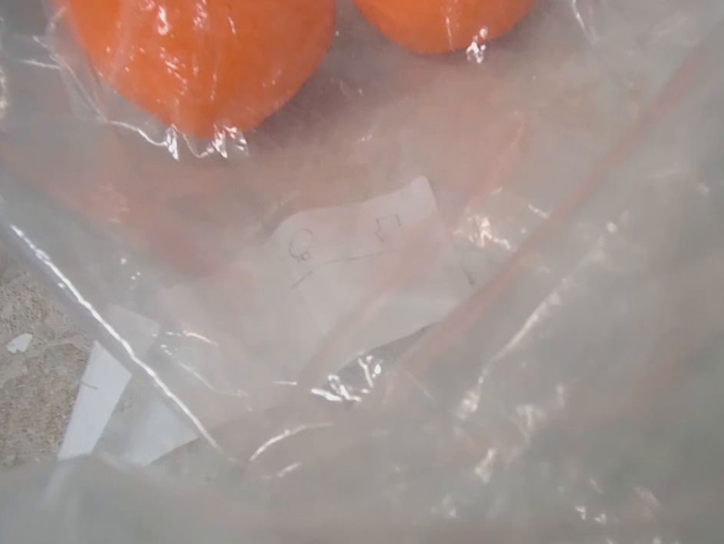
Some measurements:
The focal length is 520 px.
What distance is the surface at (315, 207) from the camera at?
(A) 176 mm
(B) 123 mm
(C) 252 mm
A
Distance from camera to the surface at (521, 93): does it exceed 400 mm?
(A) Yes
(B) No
B
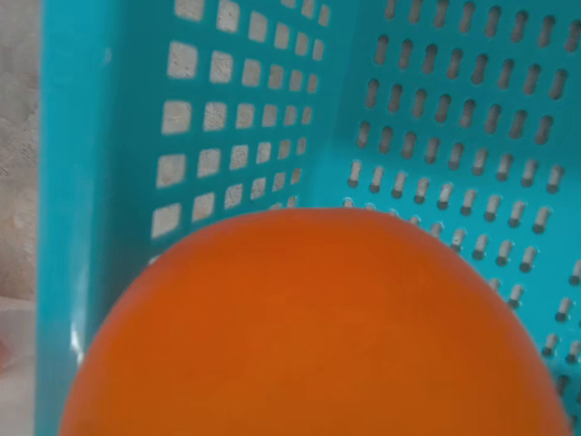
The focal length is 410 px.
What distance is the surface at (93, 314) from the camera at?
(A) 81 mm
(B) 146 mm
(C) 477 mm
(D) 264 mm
A
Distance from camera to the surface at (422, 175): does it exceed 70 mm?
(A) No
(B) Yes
B
